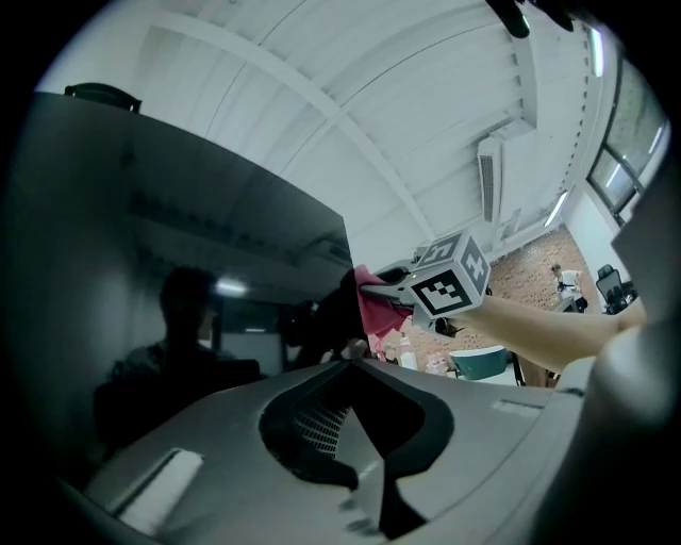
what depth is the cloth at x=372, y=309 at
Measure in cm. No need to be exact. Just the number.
28
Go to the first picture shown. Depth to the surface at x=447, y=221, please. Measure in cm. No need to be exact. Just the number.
224
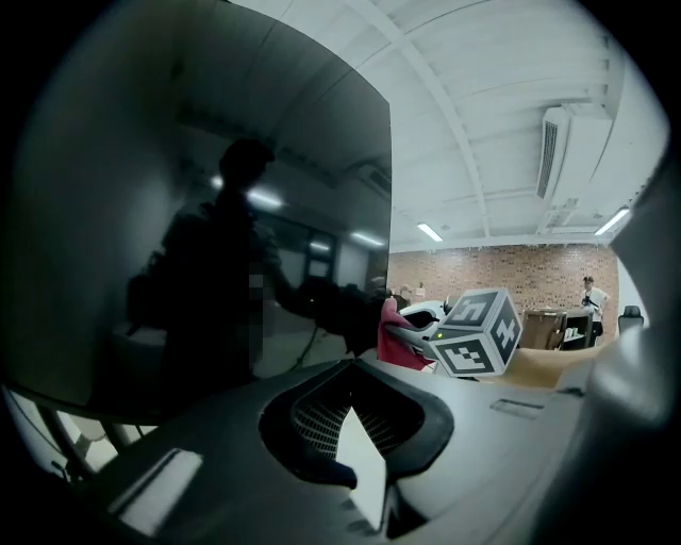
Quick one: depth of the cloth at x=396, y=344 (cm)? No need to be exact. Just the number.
26
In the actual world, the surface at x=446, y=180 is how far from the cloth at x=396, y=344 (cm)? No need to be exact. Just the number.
265
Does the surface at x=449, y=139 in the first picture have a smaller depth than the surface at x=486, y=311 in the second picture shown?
No
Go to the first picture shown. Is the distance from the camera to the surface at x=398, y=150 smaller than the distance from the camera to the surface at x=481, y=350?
Yes
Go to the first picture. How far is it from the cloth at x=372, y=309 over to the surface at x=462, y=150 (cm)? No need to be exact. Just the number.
198
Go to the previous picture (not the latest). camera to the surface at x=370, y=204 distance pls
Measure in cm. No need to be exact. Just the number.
180
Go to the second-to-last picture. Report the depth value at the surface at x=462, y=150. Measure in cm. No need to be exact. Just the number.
118
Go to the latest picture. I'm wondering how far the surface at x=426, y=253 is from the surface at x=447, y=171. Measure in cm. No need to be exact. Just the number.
265
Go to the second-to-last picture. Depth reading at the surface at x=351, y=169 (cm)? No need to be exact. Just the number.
136
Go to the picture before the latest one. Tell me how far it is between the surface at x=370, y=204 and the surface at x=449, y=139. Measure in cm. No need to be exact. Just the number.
108
